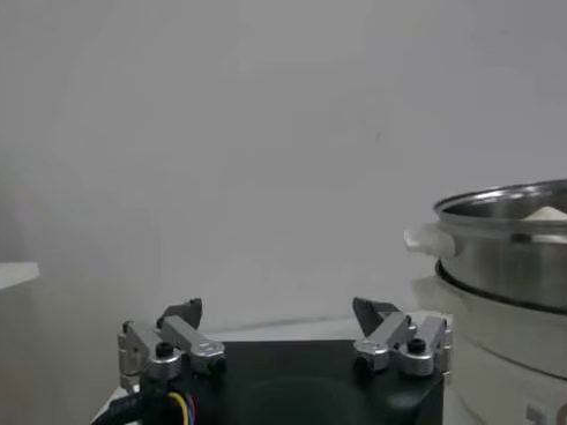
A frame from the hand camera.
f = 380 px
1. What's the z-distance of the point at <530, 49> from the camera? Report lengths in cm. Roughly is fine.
64
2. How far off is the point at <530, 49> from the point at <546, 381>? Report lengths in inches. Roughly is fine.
22
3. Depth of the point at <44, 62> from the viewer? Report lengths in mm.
662
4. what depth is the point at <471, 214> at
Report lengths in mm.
483
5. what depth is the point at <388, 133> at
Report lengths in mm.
668
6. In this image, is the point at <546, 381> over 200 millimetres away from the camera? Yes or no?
yes
